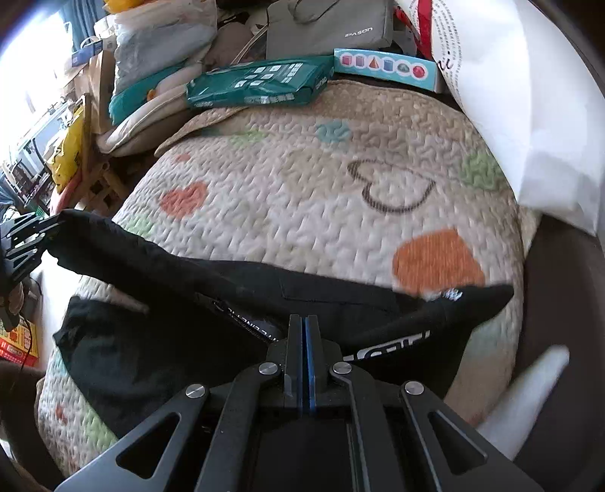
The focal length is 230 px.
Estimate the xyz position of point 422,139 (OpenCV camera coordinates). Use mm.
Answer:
(194, -189, 290)

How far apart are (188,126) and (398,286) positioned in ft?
1.707

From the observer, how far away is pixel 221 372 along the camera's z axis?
0.636ft

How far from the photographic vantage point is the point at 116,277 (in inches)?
6.97

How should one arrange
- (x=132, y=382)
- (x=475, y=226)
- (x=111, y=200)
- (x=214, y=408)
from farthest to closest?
(x=111, y=200) > (x=475, y=226) > (x=132, y=382) > (x=214, y=408)

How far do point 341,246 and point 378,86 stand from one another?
315 millimetres

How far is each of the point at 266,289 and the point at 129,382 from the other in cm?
20.6

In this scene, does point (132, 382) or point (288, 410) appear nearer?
point (288, 410)

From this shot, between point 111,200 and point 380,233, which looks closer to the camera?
point 380,233

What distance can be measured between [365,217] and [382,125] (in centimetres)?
18.4

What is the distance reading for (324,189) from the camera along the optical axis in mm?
288

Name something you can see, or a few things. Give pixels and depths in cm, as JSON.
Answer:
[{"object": "blanket", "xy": [302, 170], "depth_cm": 31.3}]

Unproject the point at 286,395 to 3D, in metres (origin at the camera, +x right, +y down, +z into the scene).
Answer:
(-0.004, 0.044, 0.067)

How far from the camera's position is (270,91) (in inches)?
12.71

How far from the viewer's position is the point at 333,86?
32.8cm

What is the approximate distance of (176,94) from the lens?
396 millimetres

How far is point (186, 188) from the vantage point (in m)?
0.337

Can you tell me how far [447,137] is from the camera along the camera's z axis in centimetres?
27.0
